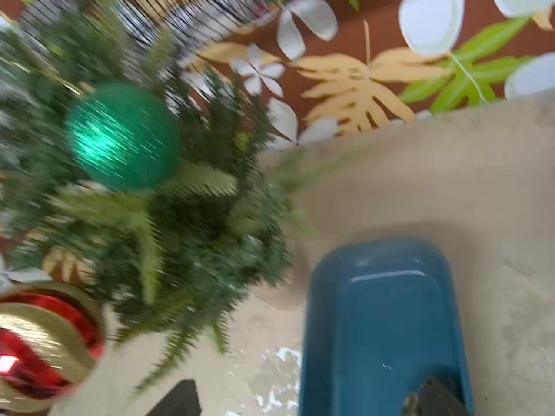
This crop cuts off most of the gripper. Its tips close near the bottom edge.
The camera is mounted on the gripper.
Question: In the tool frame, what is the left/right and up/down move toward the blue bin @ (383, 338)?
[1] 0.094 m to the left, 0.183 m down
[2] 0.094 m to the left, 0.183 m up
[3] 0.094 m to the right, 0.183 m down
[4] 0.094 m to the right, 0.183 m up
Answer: [3] 0.094 m to the right, 0.183 m down

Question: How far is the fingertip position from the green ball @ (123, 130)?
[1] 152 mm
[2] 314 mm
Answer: [1] 152 mm

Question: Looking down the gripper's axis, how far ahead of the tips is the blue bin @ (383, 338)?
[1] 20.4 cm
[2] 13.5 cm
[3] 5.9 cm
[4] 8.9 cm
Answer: [1] 20.4 cm

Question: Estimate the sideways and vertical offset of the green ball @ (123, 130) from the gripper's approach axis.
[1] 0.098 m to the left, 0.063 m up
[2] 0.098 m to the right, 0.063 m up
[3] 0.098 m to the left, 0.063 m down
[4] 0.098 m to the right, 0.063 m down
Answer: [1] 0.098 m to the left, 0.063 m up

